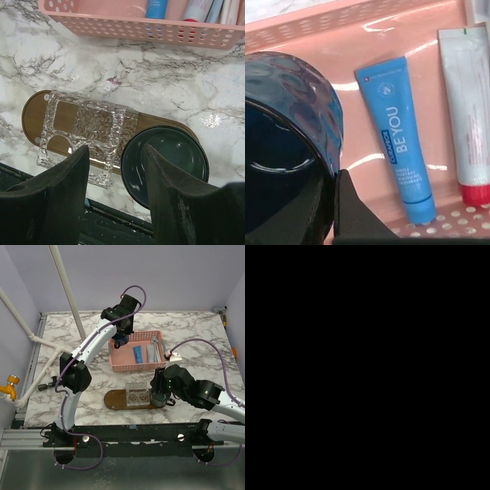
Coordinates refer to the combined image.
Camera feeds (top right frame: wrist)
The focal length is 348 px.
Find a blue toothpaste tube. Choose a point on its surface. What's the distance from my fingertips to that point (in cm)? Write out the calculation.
Where the fingertips would meet: pixel (332, 177), depth: about 14.9 cm
Blue toothpaste tube: pixel (398, 138), depth: about 30.4 cm
Forward = object depth - fingertip depth = 30.4 - 14.9 = 15.5 cm
Right of the fingertips: about 5.1 cm
Down from the fingertips: about -1.4 cm
Distance = sqrt(forward^2 + right^2 + down^2) = sqrt(15.5^2 + 5.1^2 + (-1.4)^2) = 16.4 cm
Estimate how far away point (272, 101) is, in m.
0.126
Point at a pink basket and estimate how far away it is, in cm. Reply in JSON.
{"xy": [371, 1], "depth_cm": 22.9}
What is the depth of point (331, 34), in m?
0.306
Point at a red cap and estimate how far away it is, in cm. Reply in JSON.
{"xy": [476, 195], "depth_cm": 31.5}
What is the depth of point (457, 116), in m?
0.313
